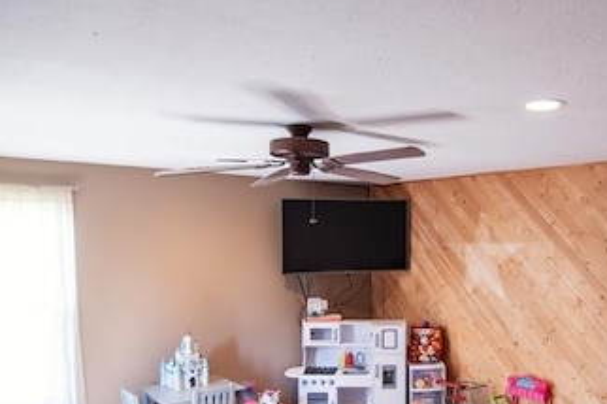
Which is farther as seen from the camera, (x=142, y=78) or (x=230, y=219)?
(x=230, y=219)

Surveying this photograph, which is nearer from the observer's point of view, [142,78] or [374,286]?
[142,78]

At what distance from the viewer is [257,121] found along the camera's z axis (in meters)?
2.65

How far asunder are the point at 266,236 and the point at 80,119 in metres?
2.53

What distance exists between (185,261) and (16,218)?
3.87 ft

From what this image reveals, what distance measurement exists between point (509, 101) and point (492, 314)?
274 cm

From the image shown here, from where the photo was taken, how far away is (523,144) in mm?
3024

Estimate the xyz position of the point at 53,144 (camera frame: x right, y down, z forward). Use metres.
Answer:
(-1.40, -0.32, 3.60)

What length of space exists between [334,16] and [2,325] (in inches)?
141

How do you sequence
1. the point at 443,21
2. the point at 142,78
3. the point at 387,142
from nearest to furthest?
the point at 443,21 < the point at 142,78 < the point at 387,142

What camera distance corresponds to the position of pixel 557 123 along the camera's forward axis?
8.00ft

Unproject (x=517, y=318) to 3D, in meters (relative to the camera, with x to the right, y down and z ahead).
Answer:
(1.73, 0.94, 4.13)

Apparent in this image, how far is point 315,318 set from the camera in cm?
499

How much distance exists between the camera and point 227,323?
4.92 metres

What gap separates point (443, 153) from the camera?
3486 millimetres

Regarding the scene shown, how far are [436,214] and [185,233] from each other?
2.14 meters

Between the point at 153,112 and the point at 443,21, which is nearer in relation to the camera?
the point at 443,21

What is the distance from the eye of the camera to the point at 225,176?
496 cm

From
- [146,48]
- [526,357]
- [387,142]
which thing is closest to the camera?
[146,48]

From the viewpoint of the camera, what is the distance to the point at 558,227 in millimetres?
3809

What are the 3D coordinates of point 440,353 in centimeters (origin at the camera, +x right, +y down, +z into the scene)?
(123, 137, 470)

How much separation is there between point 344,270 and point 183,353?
1.53 m

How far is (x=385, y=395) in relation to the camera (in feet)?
15.2
